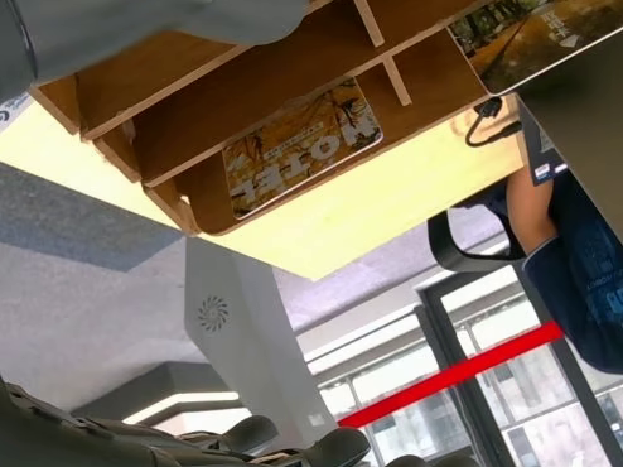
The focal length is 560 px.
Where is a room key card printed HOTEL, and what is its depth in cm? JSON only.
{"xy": [323, 130], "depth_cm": 18.7}
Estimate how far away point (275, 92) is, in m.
0.201
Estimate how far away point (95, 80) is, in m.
0.194
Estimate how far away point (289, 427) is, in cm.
139.5
